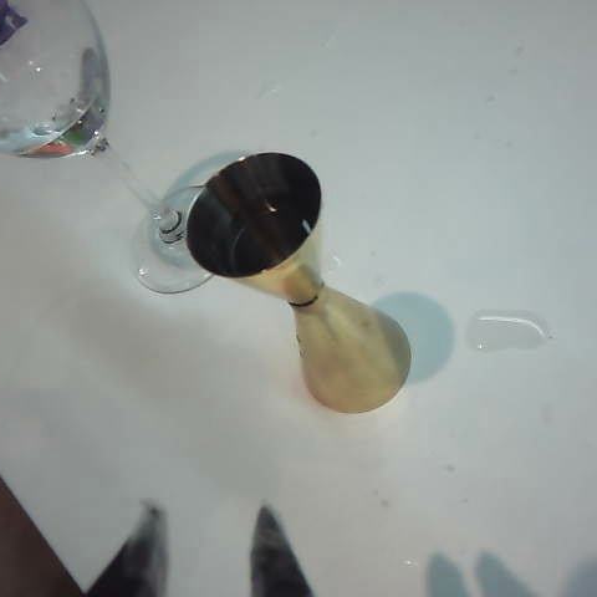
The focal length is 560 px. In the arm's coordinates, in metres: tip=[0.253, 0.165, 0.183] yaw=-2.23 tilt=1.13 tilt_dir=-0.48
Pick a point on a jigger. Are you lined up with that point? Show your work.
Jigger: pixel (296, 280)
Spot straight below the gripper: (390, 592)
Error right in the picture ≈ 0.000 m
Error up in the picture ≈ 0.077 m
Picture right, in the arm's axes = (cos(yaw), sin(yaw)) = (cos(-2.23), sin(-2.23)) = (-0.612, -0.790)
Picture up, in the arm's axes = (-sin(yaw), cos(yaw)) = (0.790, -0.612)
Move = error right × picture right + error up × picture up = 0.000 × (-0.612, -0.790) + 0.077 × (0.790, -0.612) = (0.061, -0.047) m
Goal = tip + move = (0.253, 0.165) + (0.061, -0.047) = (0.314, 0.118) m
Distance to move = √(0.061² + (-0.047)²) = 0.077 m
Lined up (within 0.02 m)? 0.077 ≥ 0.02, so no
